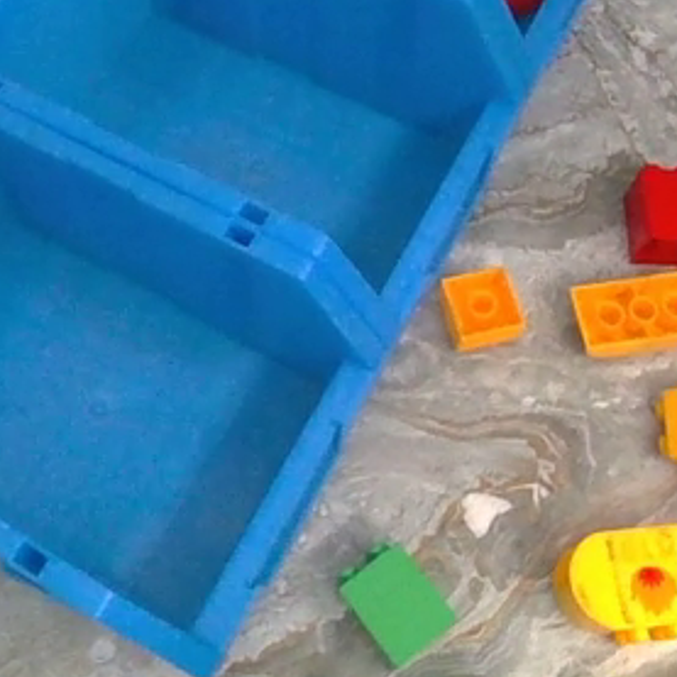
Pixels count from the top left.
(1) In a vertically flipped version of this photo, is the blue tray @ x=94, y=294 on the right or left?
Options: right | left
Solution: left
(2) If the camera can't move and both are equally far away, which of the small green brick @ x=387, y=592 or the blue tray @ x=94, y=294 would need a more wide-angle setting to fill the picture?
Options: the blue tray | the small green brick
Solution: the blue tray
